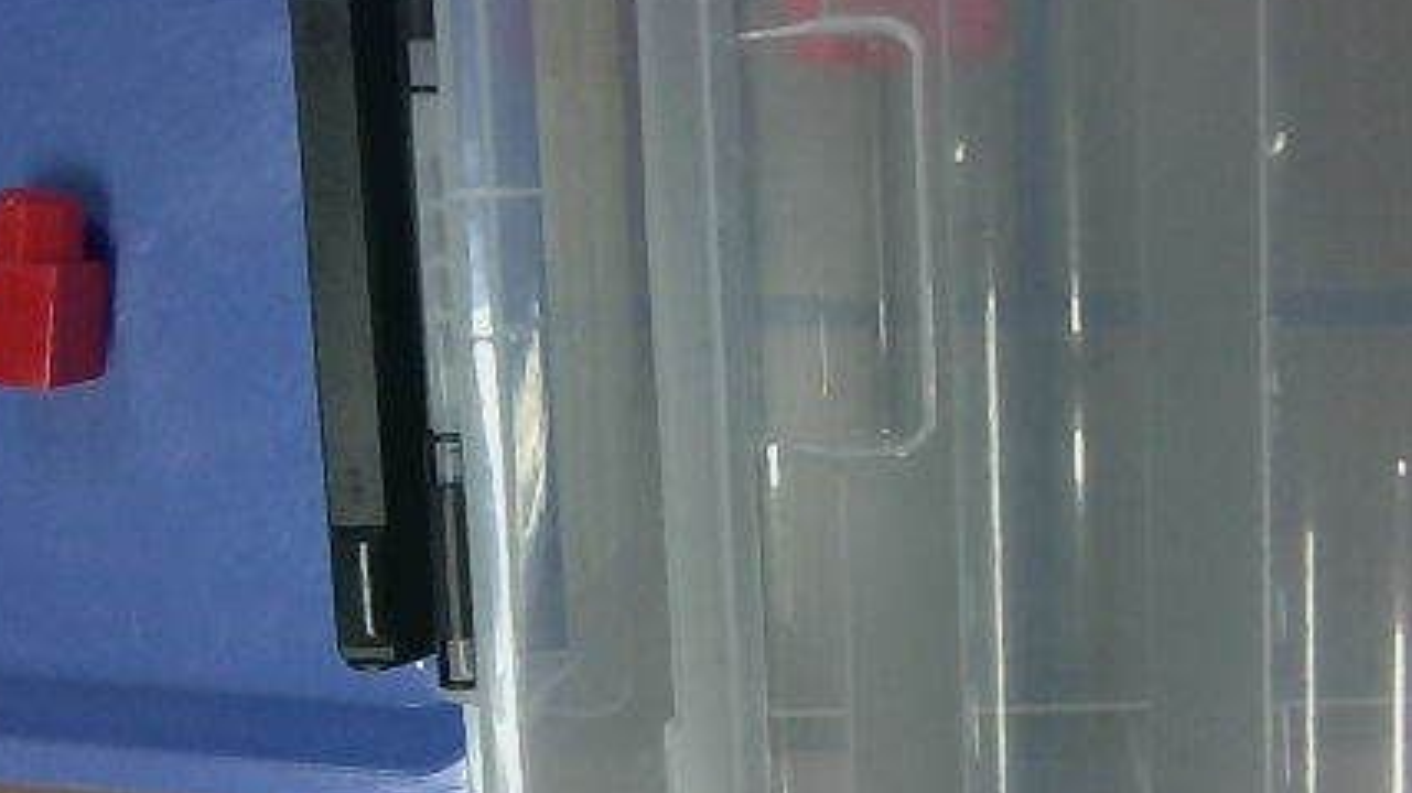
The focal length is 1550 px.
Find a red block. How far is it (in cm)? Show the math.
Pixel: (31, 295)
Endpoints: (31, 189), (31, 388)
Span in pixels = 388 - 189 = 199 px
True span ≈ 5.9 cm
Depth = focal length * true span / span in pixels = 1550 * 5.9 / 199 = 46.0 cm
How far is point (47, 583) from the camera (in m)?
0.488
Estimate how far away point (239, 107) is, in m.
0.464
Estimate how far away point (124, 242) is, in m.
0.472
